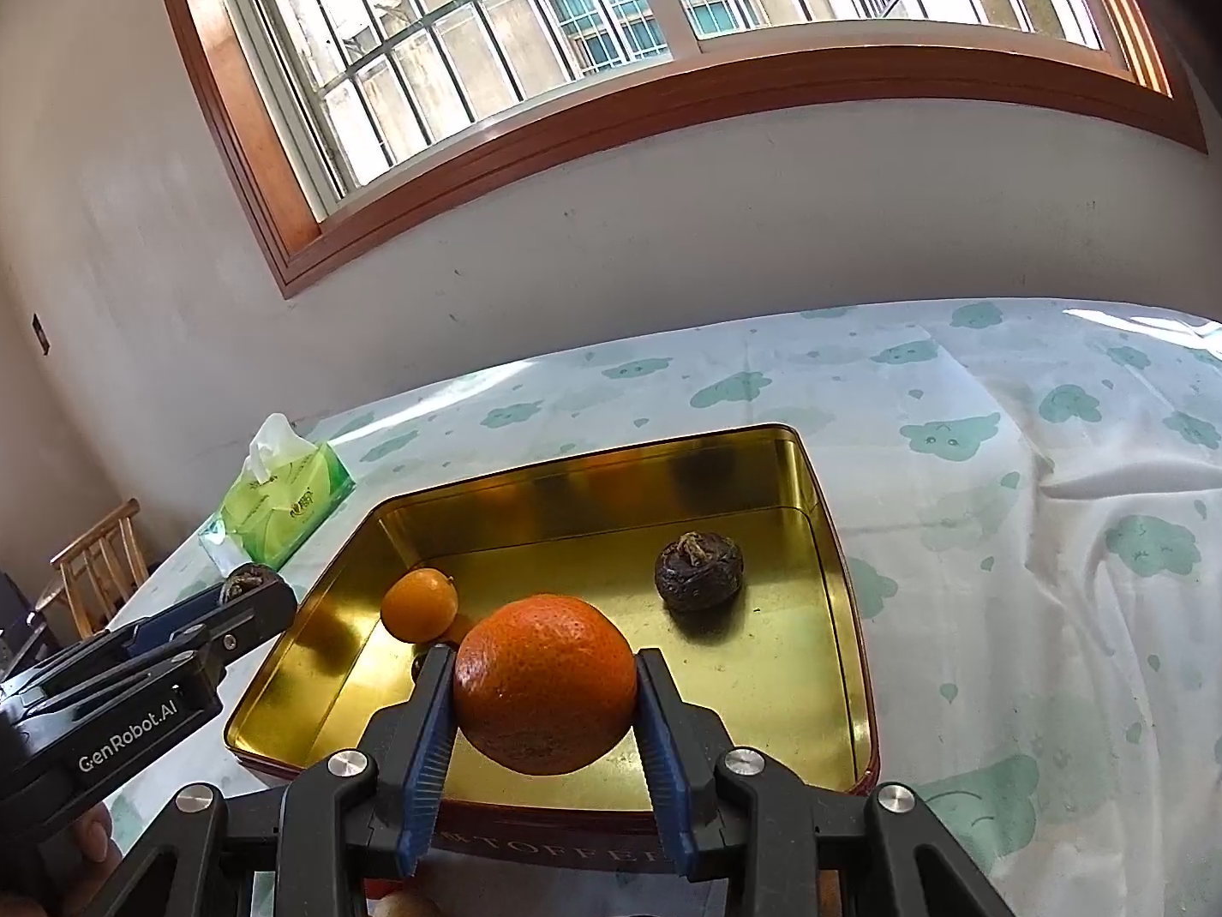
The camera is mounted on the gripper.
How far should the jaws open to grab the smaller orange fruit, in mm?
37 mm
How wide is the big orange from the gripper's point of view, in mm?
37 mm
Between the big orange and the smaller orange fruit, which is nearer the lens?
the big orange
